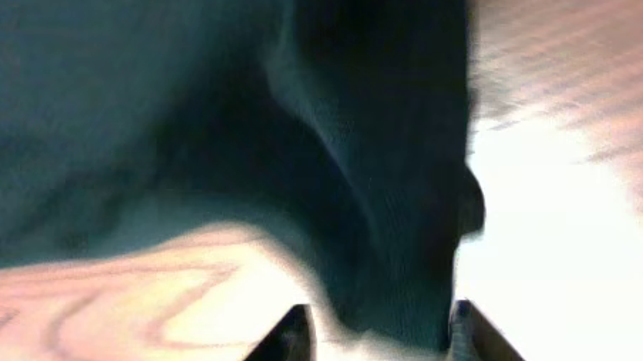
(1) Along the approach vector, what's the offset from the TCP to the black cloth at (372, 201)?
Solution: 9.7 cm
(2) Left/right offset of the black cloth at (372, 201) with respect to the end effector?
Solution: left by 0.4 cm
